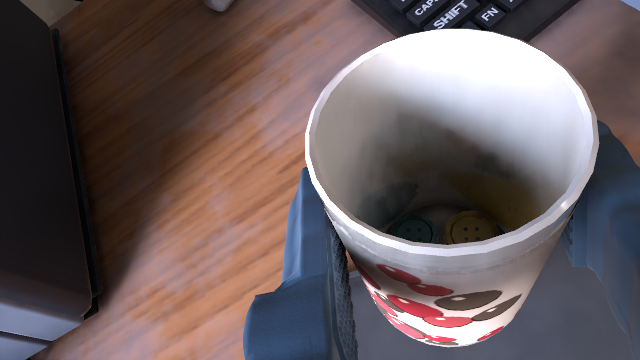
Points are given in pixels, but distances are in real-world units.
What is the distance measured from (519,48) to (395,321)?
114 mm

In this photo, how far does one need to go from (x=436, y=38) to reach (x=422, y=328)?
0.346ft

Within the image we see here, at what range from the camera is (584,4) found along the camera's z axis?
33.4cm

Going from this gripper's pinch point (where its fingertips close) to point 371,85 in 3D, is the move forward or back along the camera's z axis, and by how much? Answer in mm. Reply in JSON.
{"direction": "back", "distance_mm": 33}

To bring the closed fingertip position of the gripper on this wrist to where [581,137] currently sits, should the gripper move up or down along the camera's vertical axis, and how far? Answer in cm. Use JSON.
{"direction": "up", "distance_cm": 1.9}

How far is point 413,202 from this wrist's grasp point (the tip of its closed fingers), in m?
0.051

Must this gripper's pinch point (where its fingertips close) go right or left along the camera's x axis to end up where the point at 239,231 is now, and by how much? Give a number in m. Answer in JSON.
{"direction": "left", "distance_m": 0.064}

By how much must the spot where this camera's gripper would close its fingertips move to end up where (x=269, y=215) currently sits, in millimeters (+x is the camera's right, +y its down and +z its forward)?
(-42, 17, 146)

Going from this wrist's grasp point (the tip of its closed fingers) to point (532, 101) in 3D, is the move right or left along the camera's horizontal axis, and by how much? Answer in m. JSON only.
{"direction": "right", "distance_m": 0.062}

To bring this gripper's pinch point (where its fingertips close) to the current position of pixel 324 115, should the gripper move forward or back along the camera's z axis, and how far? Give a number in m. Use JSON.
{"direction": "back", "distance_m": 0.047}

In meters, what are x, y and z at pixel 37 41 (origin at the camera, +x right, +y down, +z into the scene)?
(-0.278, -0.136, 0.487)

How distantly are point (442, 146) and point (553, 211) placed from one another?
0.089 meters

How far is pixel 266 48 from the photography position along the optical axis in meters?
0.425

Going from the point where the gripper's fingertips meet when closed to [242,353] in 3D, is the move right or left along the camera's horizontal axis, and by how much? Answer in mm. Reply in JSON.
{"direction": "left", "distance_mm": 56}

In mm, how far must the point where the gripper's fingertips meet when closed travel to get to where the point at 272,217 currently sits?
151

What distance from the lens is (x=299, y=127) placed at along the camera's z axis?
375mm

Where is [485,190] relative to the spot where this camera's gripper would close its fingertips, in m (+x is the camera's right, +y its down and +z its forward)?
(0.066, -0.003, 0.014)

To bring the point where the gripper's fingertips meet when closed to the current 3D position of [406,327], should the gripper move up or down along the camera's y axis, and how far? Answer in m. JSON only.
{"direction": "down", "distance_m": 0.051}

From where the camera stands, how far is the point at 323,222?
6.20 inches

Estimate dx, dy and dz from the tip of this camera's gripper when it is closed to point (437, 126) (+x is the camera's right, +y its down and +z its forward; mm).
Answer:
(40, -29, -8)
